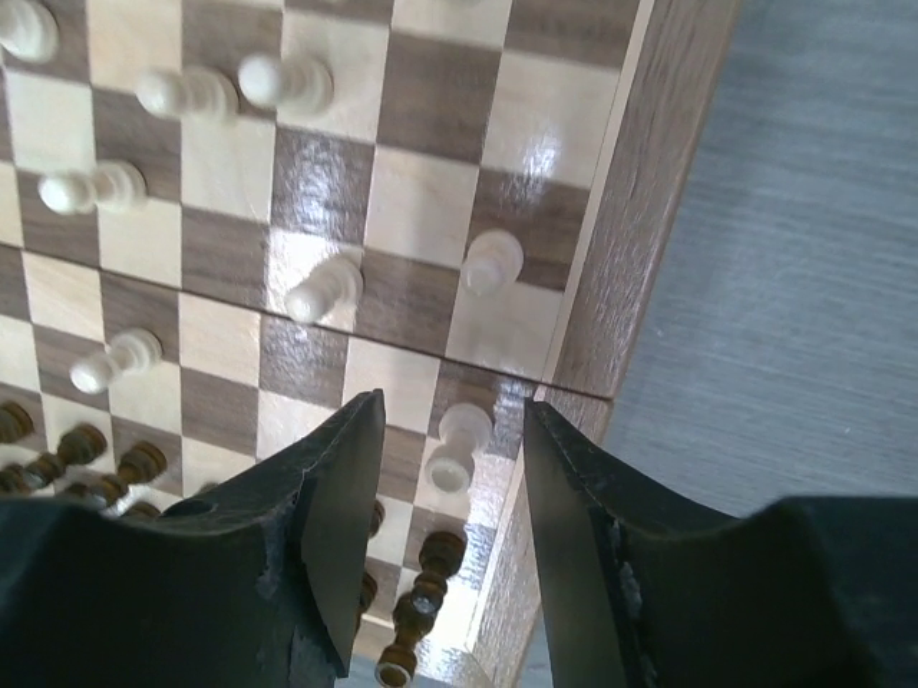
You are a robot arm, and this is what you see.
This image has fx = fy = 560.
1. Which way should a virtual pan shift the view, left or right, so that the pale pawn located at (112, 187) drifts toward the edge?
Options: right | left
right
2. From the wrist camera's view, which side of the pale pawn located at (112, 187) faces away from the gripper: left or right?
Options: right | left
left
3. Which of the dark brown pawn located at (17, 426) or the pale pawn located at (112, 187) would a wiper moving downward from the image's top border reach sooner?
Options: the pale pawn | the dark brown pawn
the pale pawn
